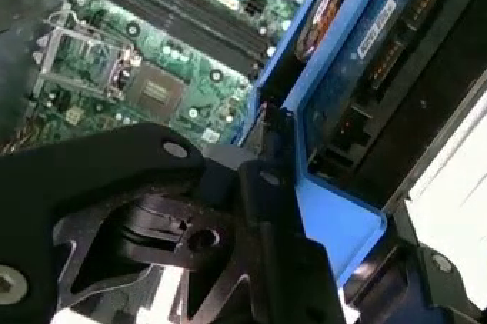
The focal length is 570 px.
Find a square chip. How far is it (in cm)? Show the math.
Location: (156, 92)
Endpoints: (131, 80), (178, 103)
Size in pixels = √((178 − 131)² + (103 − 80)²) = 52 px
Actual size ≈ 4.3 cm
Distance = focal length × actual size ÷ size in pixels = 570 × 4.3 ÷ 52 = 47.1 cm
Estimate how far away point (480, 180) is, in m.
0.53
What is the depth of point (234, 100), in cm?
47.6
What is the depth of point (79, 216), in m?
0.09
